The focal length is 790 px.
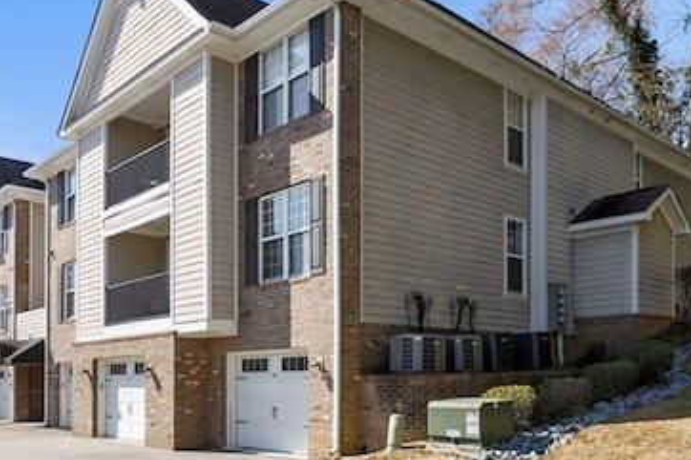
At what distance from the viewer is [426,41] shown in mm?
15879

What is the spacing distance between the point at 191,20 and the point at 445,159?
236 inches

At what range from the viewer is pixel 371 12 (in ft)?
47.7

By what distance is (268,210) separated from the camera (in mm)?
15324

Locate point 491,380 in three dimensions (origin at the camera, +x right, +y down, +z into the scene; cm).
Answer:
(255, 268, 1437)

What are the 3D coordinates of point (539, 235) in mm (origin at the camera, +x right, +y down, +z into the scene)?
(4283, 134, 18362)

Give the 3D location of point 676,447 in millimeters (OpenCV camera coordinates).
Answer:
(4072, 2710, 10364)

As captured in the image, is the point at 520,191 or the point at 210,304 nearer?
the point at 210,304

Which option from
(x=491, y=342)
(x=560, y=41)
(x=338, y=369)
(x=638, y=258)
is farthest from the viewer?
(x=560, y=41)

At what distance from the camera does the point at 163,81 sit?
1717cm

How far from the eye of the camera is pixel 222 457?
46.9ft

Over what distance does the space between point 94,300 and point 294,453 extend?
25.9ft

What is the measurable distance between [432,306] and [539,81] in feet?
20.3

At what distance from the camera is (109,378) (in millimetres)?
19131

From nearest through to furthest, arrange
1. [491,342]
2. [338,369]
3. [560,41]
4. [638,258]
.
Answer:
[338,369] < [491,342] < [638,258] < [560,41]

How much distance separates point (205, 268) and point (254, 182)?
1970 mm

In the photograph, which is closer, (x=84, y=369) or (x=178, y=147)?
(x=178, y=147)

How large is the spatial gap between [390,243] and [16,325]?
16953mm

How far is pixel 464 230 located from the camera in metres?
16.4

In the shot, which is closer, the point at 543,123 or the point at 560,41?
the point at 543,123

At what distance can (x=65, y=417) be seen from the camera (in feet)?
75.3

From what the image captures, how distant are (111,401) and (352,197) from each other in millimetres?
9140

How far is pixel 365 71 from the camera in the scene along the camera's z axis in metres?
14.5
